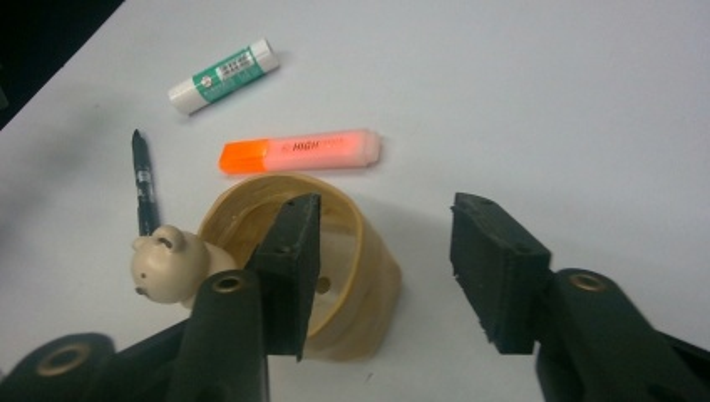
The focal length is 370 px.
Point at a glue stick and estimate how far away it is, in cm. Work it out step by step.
Location: (252, 62)
Opposite edges: (172, 105), (271, 52)
Span in the image = √((271 - 172)² + (105 - 52)²) = 112 px
True span ≈ 9.6 cm
Distance = focal length · true span / span in the image = 370 · 9.6 / 112 = 31.7 cm
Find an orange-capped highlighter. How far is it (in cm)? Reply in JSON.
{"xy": [340, 148], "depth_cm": 23.0}
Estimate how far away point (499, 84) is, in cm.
23.3
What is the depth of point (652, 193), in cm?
17.5
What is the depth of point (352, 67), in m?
0.286
